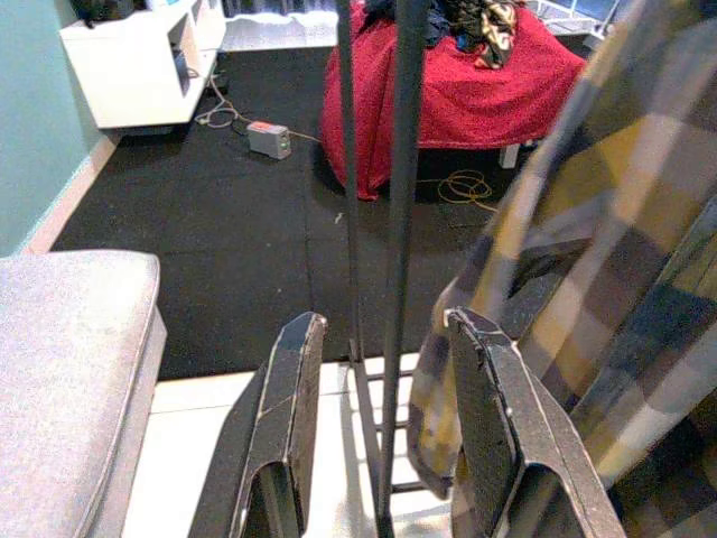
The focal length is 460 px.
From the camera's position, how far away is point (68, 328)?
2.204 ft

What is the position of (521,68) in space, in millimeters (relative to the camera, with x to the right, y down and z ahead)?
(448, -587, 1323)

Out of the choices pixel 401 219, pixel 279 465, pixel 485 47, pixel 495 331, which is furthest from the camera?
pixel 485 47

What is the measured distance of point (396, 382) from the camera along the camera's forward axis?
0.468 metres

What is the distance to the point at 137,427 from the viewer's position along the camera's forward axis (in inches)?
28.02

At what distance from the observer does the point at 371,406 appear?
84.3 centimetres

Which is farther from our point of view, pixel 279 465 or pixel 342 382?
pixel 342 382

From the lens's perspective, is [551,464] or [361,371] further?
[361,371]

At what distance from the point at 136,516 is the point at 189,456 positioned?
4.83 inches

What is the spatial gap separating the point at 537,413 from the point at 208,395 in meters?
0.994

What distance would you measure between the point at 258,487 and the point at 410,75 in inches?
10.35

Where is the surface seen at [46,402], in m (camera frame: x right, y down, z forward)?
(-0.402, 0.164, 0.574)

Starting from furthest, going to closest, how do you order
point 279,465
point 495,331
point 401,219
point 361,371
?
point 361,371 → point 401,219 → point 495,331 → point 279,465

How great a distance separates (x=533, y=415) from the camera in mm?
73

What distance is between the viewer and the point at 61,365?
0.619 meters

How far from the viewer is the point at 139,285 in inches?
30.23

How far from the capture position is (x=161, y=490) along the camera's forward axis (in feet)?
2.672

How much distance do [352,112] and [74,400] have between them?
517mm

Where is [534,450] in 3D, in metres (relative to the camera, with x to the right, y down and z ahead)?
(0.025, 0.027, 0.069)

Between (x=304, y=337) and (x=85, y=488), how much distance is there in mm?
581

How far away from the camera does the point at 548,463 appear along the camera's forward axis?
2.64 inches

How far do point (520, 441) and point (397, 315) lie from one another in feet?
1.095

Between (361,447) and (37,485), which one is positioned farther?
(361,447)
